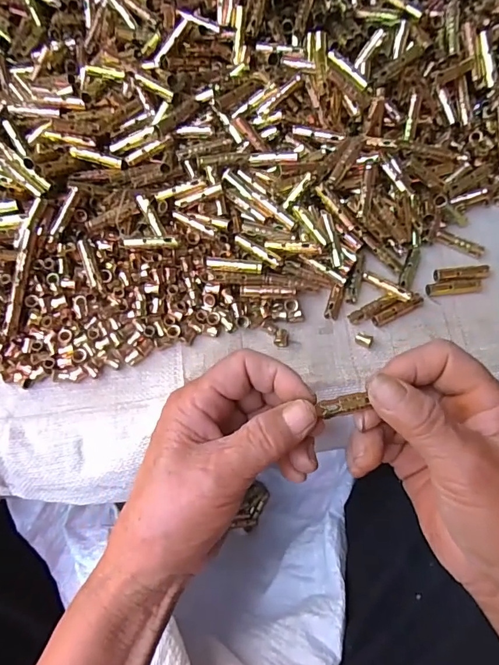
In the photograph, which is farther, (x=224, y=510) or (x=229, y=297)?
(x=229, y=297)

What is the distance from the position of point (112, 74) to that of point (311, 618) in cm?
46.4

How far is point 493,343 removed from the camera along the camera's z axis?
1.047ft

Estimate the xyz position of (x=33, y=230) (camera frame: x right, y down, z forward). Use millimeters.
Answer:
(-155, -73, 323)

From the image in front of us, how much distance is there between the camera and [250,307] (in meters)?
0.325

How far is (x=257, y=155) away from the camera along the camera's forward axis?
1.116 feet

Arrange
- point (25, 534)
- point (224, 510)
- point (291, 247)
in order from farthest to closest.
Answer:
point (25, 534), point (291, 247), point (224, 510)

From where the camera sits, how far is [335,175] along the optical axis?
0.318 metres

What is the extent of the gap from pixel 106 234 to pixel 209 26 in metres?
0.183

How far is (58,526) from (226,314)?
22.5 centimetres

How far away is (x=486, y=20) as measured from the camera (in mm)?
338

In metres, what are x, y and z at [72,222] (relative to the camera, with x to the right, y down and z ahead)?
(-0.132, -0.082, 0.336)

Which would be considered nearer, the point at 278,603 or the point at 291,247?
the point at 291,247

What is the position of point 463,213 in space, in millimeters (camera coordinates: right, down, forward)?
(166, -92, 349)

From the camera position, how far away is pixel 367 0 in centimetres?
34.8

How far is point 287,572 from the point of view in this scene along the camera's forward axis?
41.7 cm

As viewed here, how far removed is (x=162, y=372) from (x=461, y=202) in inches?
10.31

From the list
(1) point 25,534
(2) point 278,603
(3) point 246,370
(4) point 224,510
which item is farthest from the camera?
(2) point 278,603

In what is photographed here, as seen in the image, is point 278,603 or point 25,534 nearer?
point 25,534

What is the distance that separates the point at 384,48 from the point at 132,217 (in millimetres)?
225

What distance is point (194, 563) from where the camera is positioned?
21.4cm

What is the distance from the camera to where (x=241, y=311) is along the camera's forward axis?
324 mm

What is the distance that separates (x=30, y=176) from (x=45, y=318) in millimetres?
108
